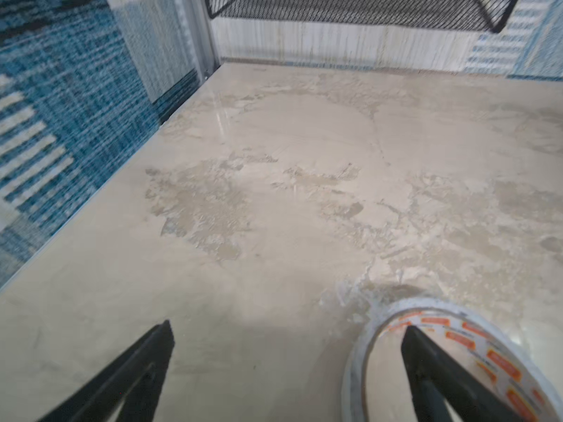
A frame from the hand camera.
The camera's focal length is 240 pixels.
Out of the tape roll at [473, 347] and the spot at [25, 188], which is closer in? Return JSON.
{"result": "tape roll at [473, 347]"}

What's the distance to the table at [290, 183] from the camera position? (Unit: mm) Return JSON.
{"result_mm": 223}

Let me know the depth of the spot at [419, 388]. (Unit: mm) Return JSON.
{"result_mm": 86}

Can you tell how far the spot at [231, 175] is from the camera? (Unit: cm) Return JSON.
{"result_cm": 23.4}

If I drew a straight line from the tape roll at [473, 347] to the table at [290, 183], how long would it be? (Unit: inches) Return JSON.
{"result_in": 6.4}

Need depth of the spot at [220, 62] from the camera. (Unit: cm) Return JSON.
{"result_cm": 42.8}

